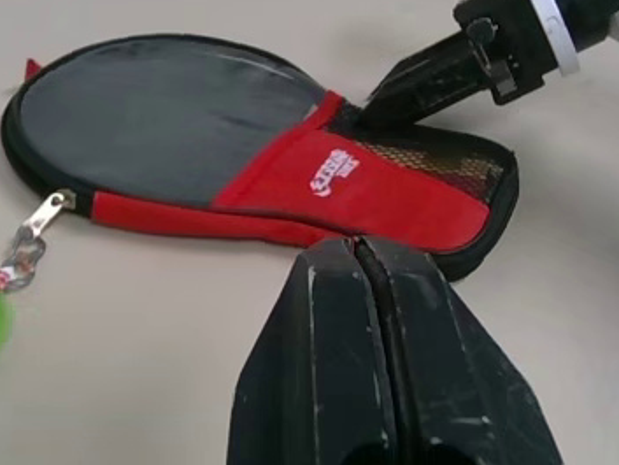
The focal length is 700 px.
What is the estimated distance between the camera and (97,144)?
369 millimetres

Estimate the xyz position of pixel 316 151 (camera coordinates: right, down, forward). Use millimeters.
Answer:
(4, -44, 371)

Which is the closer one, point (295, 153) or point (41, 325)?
point (41, 325)

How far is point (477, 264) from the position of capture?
1.077ft

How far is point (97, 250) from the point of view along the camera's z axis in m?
0.32

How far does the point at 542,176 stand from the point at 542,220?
0.04m

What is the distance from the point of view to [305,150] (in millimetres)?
371

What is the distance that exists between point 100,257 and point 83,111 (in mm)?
119

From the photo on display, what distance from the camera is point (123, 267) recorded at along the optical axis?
1.026 feet

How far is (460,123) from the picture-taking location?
42.9 centimetres

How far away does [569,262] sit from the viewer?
33.9 cm

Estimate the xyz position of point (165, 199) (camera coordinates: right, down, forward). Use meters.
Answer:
(-0.069, -0.016, 0.333)

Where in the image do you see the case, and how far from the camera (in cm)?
(262, 148), 37.5 cm

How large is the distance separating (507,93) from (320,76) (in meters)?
0.15

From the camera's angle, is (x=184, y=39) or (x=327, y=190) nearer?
(x=327, y=190)

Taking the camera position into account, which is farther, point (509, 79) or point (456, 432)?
point (509, 79)

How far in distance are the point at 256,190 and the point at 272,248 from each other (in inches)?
1.21

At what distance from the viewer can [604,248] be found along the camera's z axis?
1.146 feet
